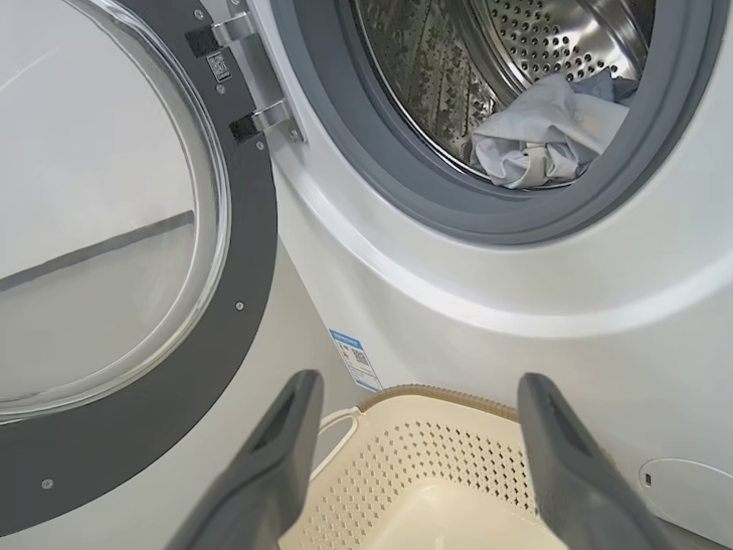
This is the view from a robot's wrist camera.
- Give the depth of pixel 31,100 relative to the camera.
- About 14 in
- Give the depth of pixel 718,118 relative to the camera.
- About 9 in
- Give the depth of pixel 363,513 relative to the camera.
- About 20 in
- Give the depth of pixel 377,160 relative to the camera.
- About 17 in
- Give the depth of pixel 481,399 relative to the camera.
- About 18 in
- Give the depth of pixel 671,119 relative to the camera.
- About 9 in
